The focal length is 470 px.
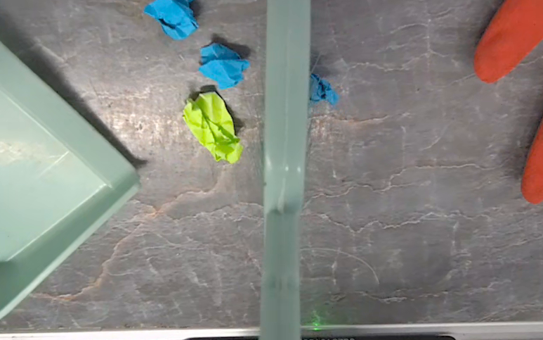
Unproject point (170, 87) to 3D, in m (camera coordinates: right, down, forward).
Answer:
(-0.050, -0.038, 0.234)

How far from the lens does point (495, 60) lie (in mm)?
222

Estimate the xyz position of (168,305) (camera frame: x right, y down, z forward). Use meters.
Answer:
(-0.065, 0.080, 0.301)

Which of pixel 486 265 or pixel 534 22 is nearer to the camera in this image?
pixel 534 22

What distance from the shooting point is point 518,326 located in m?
0.335

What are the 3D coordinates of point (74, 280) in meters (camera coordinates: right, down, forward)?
(-0.119, 0.062, 0.286)

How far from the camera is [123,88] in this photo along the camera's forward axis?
0.764 ft

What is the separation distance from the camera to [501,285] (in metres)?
0.314

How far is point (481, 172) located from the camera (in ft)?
0.886

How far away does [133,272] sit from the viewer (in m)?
0.287

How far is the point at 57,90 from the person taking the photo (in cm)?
23.1

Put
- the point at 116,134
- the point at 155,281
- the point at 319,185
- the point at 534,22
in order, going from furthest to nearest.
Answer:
the point at 155,281 → the point at 319,185 → the point at 116,134 → the point at 534,22

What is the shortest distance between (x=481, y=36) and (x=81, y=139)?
207mm

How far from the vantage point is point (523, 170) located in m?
0.272

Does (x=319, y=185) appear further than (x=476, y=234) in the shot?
No

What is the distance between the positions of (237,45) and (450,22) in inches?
4.09

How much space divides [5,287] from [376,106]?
0.218m

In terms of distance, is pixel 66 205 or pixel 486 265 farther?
pixel 486 265

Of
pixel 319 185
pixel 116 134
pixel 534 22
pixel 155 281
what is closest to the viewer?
pixel 534 22

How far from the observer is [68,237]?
257mm

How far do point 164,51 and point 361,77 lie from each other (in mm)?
98

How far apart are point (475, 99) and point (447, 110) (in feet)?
0.050

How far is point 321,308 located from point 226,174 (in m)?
0.114
